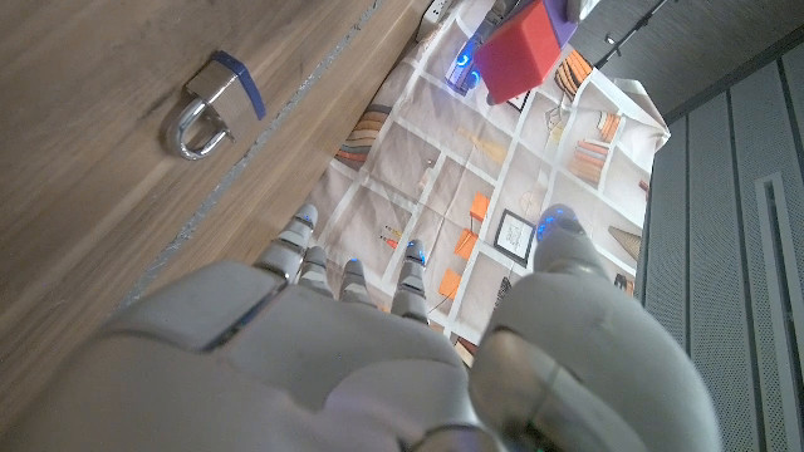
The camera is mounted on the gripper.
1. A box must be placed so both the purple block at (565, 26) and the padlock are to its left in the image. Which one should it sit just beside, the purple block at (565, 26) or the padlock?
Options: the padlock | the purple block
the purple block
2. If image x increased to the left instead, would the x of the purple block at (565, 26) minus the x of the padlock be positive or negative?
Options: negative | positive
negative
3. If the photo is rotated 90 degrees clockwise, which ends up farther right: the purple block at (565, 26) or the padlock?
Options: the padlock | the purple block
the purple block
